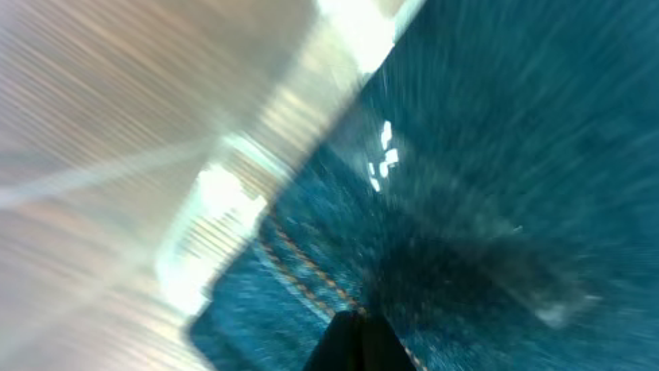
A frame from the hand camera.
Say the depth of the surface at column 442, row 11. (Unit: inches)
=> 5.2 inches or so.
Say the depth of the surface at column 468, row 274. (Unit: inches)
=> 6.1 inches or so.
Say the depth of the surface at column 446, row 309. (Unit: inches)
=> 6.2 inches or so.
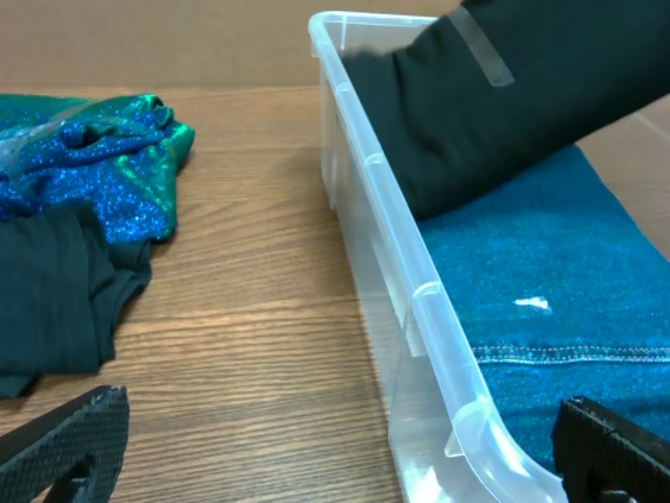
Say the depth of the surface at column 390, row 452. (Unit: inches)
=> 9.4 inches or so.
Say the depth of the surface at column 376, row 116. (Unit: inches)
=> 12.0 inches or so.
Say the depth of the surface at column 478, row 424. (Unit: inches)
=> 4.4 inches or so.
